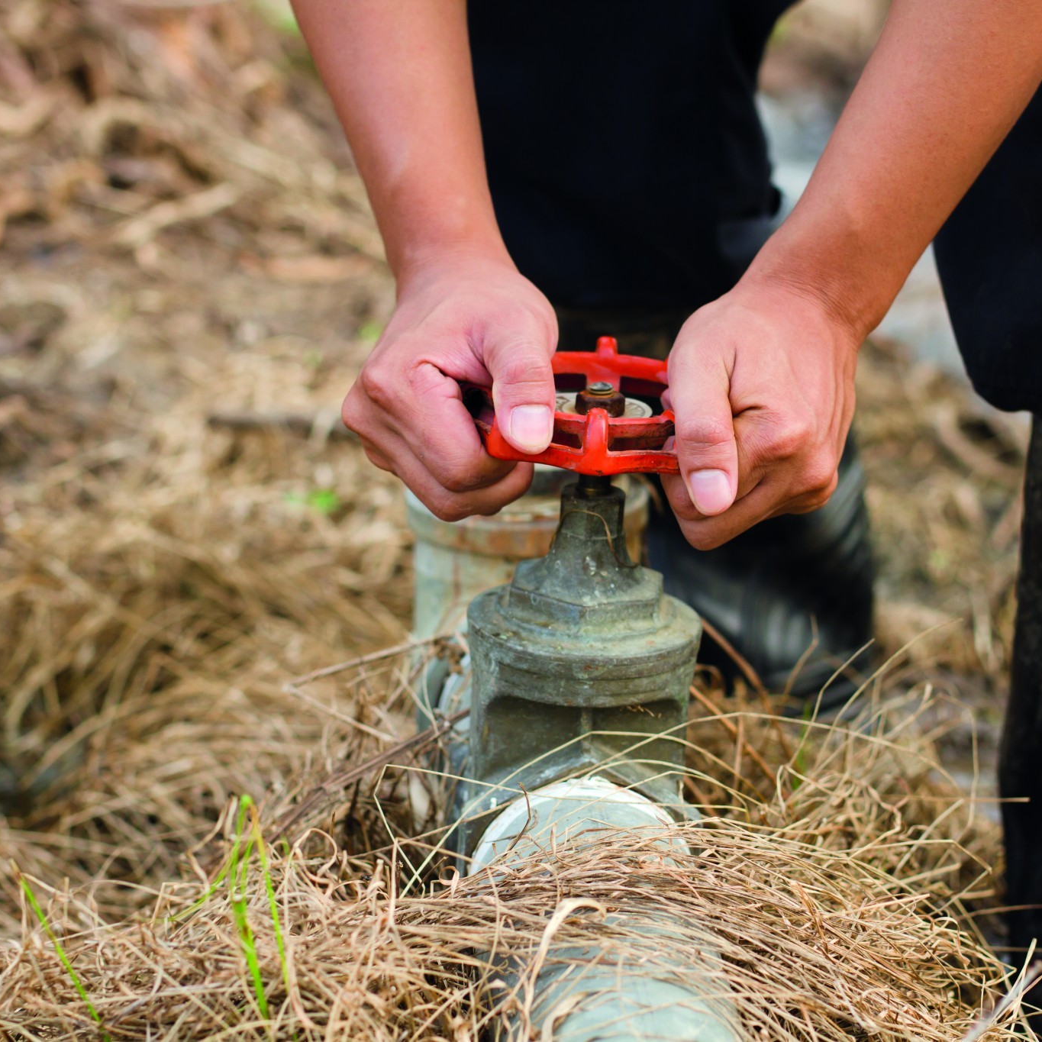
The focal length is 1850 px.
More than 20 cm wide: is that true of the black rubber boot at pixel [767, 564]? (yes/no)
No.
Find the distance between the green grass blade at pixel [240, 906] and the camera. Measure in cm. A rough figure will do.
I'd estimate 65 cm.
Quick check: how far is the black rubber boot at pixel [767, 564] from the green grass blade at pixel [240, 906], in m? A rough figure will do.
Around 0.52 m.
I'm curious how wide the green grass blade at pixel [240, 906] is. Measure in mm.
Close to 5 mm.
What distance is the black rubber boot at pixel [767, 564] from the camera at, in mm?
Close to 1111 mm.
